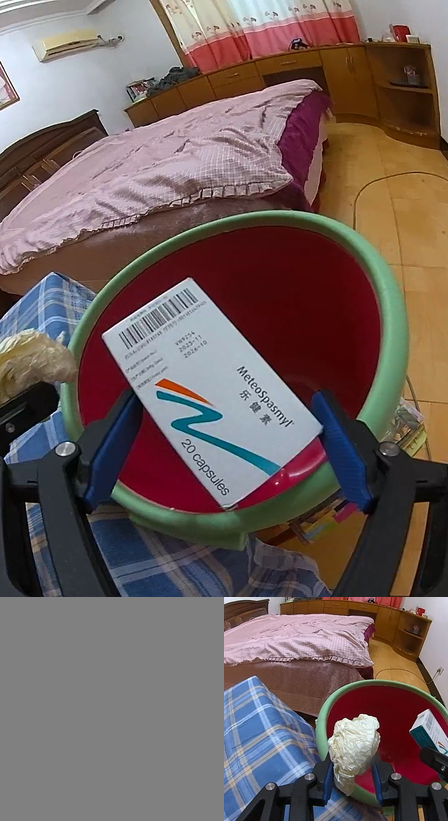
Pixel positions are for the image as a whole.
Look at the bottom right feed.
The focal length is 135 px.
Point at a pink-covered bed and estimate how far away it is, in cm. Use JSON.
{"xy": [285, 640], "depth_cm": 59.1}
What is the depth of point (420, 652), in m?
1.827
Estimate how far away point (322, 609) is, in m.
2.093
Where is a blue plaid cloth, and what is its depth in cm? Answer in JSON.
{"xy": [248, 730], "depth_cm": 17.8}
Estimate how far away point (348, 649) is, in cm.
55.6
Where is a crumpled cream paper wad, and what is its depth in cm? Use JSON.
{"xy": [354, 745], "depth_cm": 9.4}
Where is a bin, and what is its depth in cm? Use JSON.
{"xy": [322, 712], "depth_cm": 19.3}
